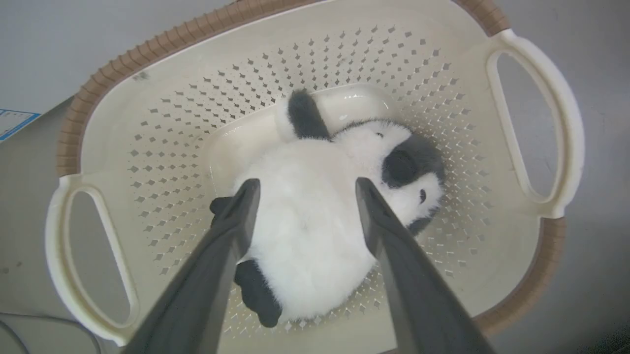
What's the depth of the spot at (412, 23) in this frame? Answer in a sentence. The camera is 17.1 cm from the spot at (412, 23).
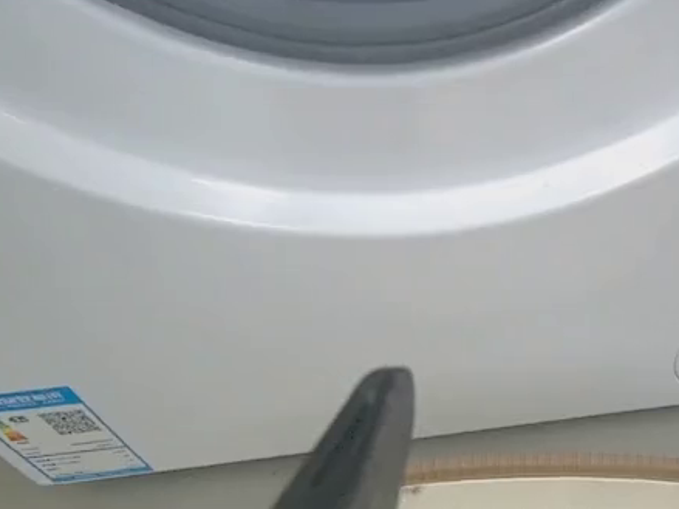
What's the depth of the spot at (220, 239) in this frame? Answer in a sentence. The camera is 39.5 cm from the spot at (220, 239).
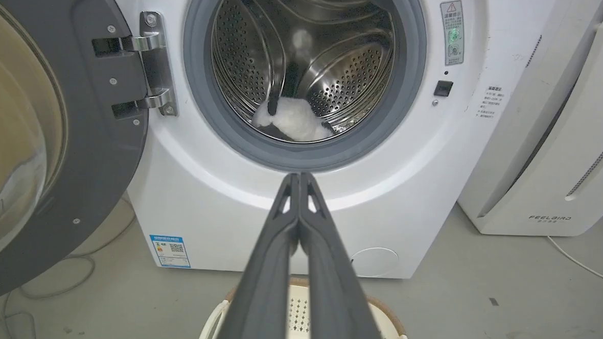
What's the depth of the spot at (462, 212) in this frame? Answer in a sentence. The camera is 88.4 cm from the spot at (462, 212).
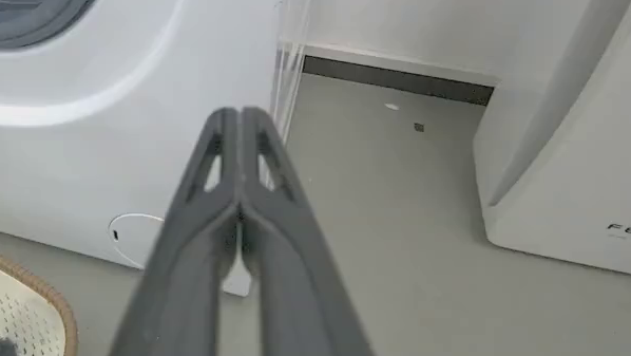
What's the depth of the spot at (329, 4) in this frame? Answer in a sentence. The camera is 91.9 cm from the spot at (329, 4).
